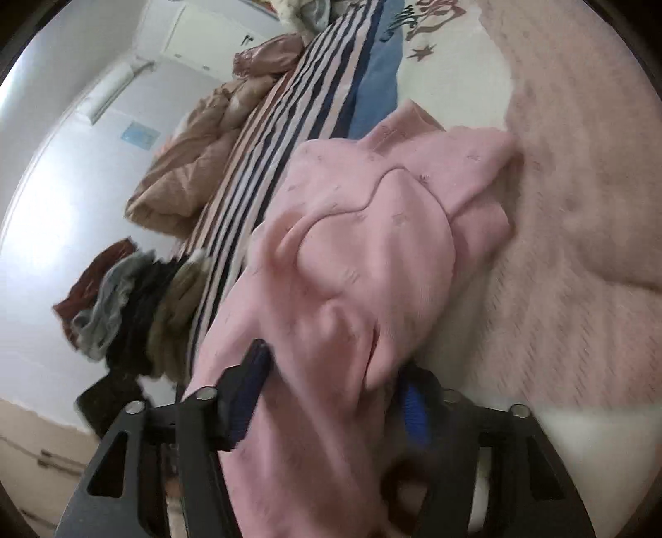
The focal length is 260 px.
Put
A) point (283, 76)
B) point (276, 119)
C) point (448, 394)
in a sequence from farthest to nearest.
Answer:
point (283, 76), point (276, 119), point (448, 394)

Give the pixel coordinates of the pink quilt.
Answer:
(579, 207)

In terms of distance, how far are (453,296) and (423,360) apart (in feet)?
0.102

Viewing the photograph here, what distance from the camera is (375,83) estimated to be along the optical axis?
9.17 inches

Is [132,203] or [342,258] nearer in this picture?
[342,258]

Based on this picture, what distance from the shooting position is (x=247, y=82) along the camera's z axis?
78.4cm

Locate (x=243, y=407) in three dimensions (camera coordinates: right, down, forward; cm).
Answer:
(-2.8, 4.3, 7.4)

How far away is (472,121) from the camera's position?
118 mm

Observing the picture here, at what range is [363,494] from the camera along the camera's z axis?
0.073 m

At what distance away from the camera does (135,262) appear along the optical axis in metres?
0.408

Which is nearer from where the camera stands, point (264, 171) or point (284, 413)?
point (284, 413)

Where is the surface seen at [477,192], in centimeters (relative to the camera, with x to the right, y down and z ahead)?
(6.0, -3.5, 8.5)

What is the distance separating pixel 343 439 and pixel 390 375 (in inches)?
1.19

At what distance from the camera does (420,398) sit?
0.071 meters

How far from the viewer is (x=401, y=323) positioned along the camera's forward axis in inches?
3.32

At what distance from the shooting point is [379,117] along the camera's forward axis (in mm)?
199

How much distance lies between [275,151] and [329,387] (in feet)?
1.427

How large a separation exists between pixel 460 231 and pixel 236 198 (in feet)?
1.598
